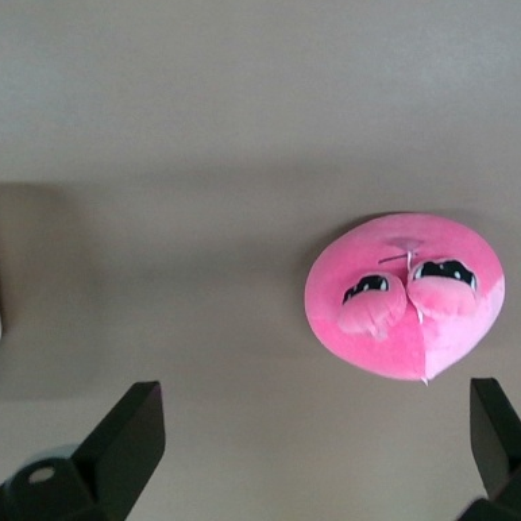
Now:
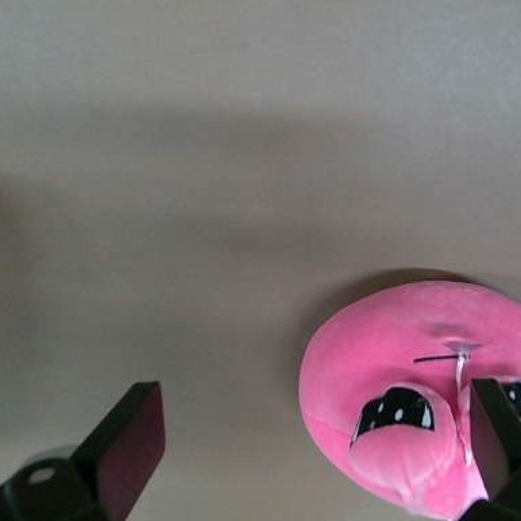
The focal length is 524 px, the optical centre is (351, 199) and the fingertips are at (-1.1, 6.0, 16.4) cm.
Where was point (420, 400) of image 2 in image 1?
[380, 278]
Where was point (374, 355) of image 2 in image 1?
[351, 263]
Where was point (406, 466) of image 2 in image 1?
[371, 312]
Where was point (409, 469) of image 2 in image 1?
[372, 314]
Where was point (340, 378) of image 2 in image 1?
[330, 283]
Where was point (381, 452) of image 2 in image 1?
[355, 309]
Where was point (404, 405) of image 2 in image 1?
[369, 282]
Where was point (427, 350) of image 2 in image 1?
[386, 253]
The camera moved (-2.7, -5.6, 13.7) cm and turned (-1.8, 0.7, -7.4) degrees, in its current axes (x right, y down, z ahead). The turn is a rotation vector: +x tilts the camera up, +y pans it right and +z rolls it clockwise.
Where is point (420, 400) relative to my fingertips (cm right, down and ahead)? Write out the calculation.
Match in image 1: (380, 278)
Lens distortion: small
Without the rotation = (380, 278) rotated by (1.8, -0.7, 7.4) degrees = (364, 264)
Parallax in y = 264 − 400 = -136 px
Pixels from centre = 264 − 199 = 65 px
Depth = (focal length × move down − pixels from centre × move ahead) ÷ parallax = (524 × (-5.6) − 65 × 13.7) ÷ (-136) = (-2934.4 − 890.5) ÷ (-136) = -3824.9 ÷ (-136) = 28.1 cm
Right of the camera = (x − centre x) × depth ÷ focal length = (420 − 351) × 28.1 ÷ 524 = 3.7 cm
Down from the camera = (y − centre y) × depth ÷ focal length = (400 − 199) × 28.1 ÷ 524 = 10.8 cm
Offset = (right, down, depth) − fingertips = (3.7, 10.8, 28.1) − (-1.1, 6.0, 16.4) = (4.8, 4.8, 11.7) cm
Between the fingers? no
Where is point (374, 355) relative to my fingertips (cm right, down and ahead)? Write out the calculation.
Match in image 1: (351, 263)
Lens distortion: small
Without the rotation = (351, 263) rotated by (1.8, -0.7, 7.4) degrees = (337, 245)
Parallax in y = 245 − 355 = -110 px
Pixels from centre = 245 − 199 = 46 px
Depth = (focal length × move down − pixels from centre × move ahead) ÷ parallax = (524 × (-5.6) − 46 × 13.7) ÷ (-110) = (-2934.4 − 630.2) ÷ (-110) = -3564.6 ÷ (-110) = 32.4 cm
Right of the camera = (x − centre x) × depth ÷ focal length = (374 − 351) × 32.4 ÷ 524 = 1.4 cm
Down from the camera = (y − centre y) × depth ÷ focal length = (355 − 199) × 32.4 ÷ 524 = 9.6 cm
Offset = (right, down, depth) − fingertips = (1.4, 9.6, 32.4) − (-1.1, 6.0, 16.4) = (2.5, 3.6, 16.0) cm
Between the fingers? no
